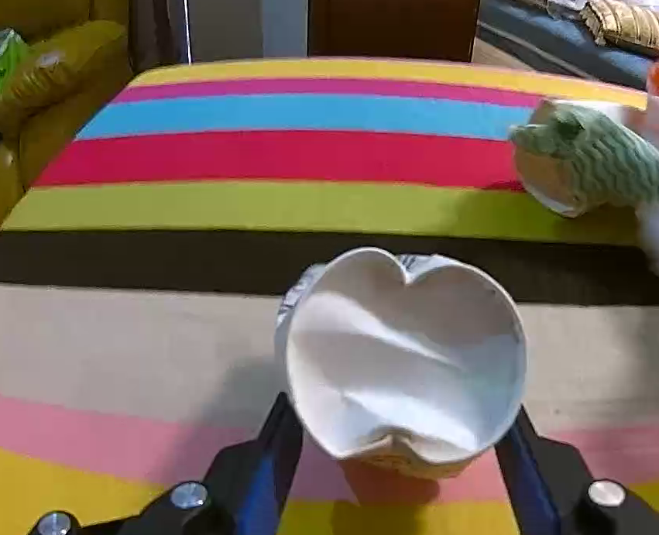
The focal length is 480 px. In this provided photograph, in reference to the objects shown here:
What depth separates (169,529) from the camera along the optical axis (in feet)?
0.22

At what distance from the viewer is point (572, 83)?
406 millimetres

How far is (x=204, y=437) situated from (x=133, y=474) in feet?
0.09

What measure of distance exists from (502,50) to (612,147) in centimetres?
158.7

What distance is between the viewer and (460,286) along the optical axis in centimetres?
10.3

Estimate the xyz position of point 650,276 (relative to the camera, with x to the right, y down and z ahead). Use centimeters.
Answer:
(15.7, 0.3, 19.8)

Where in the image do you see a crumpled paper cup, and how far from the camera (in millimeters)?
(406, 358), 100 millimeters

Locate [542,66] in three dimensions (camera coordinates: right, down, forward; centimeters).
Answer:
(66.6, -66.3, 133.6)

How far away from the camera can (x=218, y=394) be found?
161 millimetres

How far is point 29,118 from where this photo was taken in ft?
2.50

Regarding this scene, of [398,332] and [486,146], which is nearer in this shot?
[398,332]

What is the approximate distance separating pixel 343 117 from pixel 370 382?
0.852ft

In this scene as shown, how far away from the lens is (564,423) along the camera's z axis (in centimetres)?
14.4

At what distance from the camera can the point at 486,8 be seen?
60.54 inches

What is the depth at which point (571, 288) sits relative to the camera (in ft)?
0.64

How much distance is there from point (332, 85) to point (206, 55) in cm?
127.5

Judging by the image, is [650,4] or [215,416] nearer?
[215,416]

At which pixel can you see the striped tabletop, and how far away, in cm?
(261, 149), 29.0 cm

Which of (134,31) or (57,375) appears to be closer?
(57,375)
